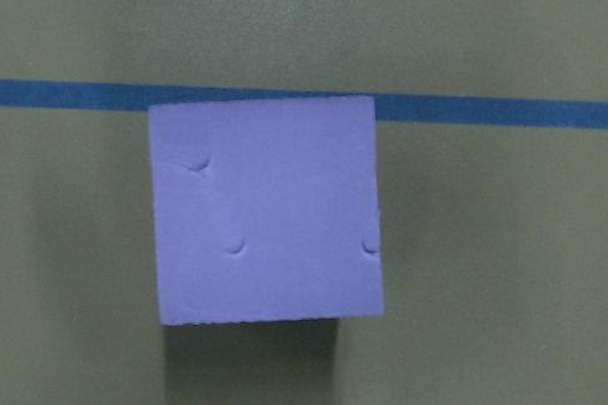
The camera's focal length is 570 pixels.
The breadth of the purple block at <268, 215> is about 2.3 inches.
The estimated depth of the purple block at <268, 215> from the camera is 5.9 inches.
